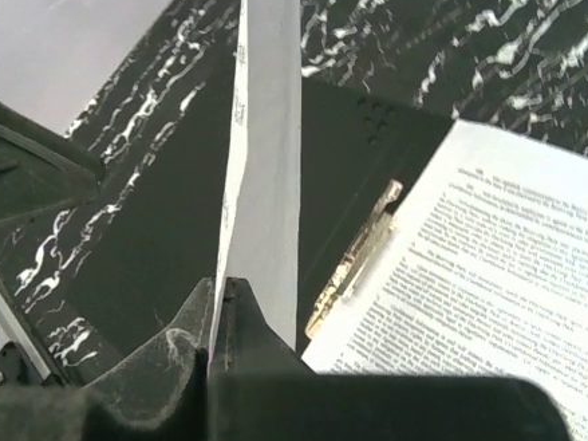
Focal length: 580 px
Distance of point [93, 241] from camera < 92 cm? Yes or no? yes
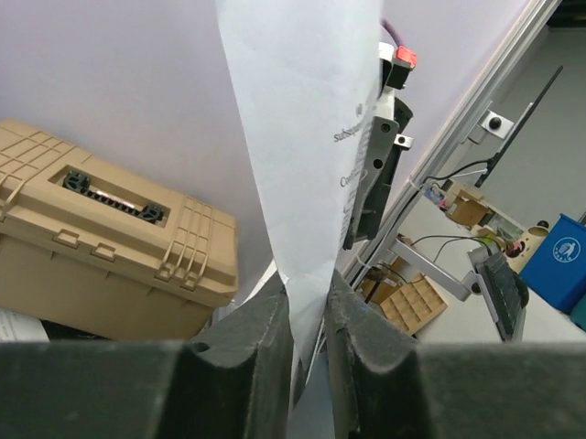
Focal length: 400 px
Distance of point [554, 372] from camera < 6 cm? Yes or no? yes
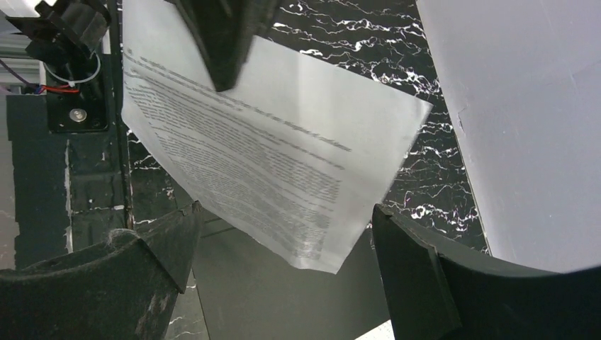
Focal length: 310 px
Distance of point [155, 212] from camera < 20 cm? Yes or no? no
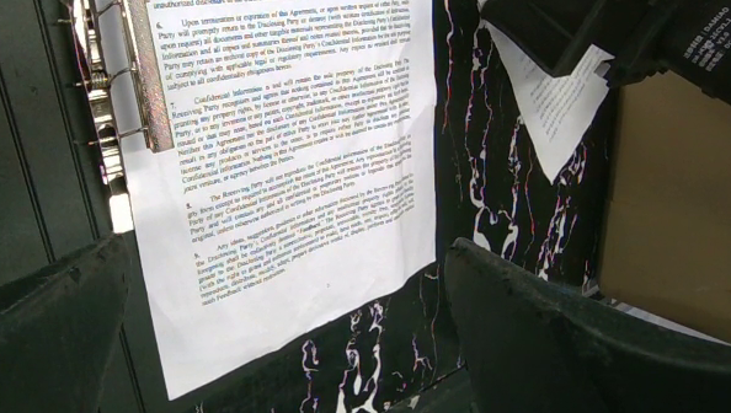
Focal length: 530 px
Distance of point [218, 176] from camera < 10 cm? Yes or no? no
